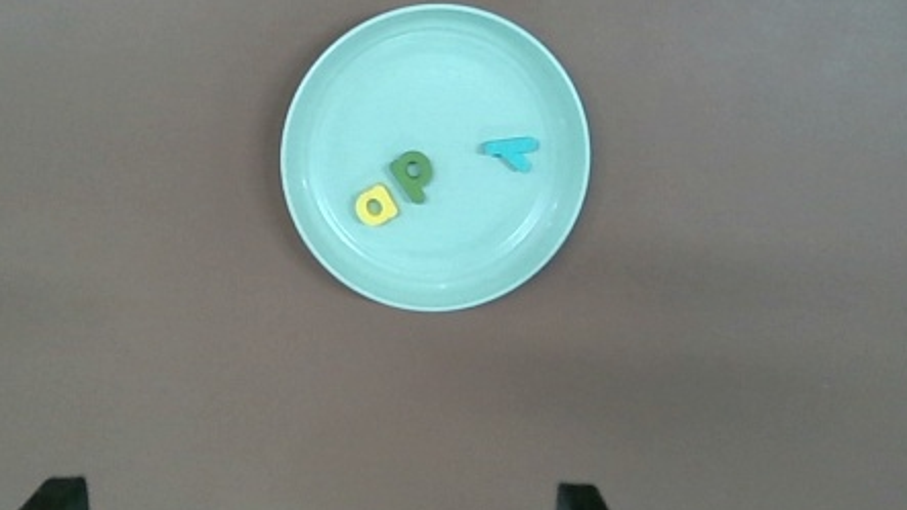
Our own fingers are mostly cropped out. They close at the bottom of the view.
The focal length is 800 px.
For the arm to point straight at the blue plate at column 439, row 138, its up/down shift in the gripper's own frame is 7 centimetres up.
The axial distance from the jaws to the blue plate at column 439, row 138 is 37 centimetres.
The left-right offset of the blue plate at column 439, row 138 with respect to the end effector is 5 centimetres to the right.
